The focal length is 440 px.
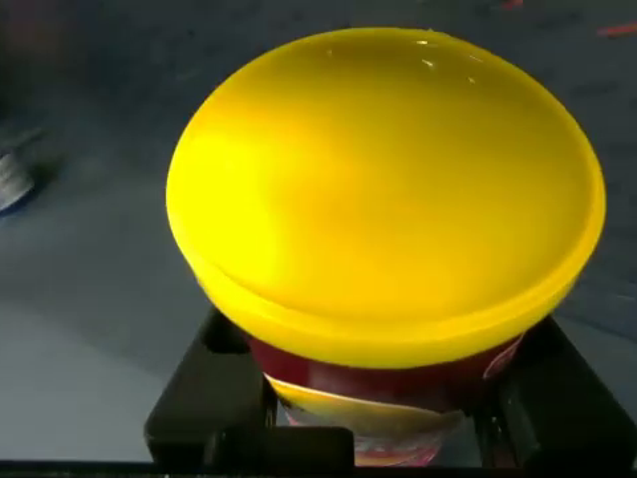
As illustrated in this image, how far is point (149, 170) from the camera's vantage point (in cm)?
39.8

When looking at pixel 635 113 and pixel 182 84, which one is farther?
pixel 182 84

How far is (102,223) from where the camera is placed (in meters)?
0.396

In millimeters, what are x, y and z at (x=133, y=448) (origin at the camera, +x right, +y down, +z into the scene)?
(-113, 128, 269)

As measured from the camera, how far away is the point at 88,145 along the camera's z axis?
40.8 cm

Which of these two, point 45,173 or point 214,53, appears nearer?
point 214,53

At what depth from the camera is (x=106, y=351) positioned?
0.311 metres

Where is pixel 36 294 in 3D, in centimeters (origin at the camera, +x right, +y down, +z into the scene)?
(-21.7, 4.3, 34.3)

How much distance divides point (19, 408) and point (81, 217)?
0.578ft

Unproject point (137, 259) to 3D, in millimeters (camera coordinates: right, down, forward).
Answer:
(-151, 18, 370)

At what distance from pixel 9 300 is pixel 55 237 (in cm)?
6.7

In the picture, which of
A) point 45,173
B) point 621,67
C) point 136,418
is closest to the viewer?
point 621,67

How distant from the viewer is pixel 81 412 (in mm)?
281

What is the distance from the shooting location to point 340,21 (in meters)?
0.243

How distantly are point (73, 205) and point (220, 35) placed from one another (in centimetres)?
23.3

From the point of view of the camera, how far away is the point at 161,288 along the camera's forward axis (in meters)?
0.350

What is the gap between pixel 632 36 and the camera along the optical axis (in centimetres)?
19.3

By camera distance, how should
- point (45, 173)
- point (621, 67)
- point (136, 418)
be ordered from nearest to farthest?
point (621, 67) < point (136, 418) < point (45, 173)

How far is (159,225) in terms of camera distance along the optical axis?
1.303 feet

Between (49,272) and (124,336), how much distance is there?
3.73 inches

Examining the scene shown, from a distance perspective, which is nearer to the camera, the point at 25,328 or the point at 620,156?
the point at 620,156

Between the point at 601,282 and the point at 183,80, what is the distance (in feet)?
1.053

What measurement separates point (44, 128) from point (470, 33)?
1.290 feet
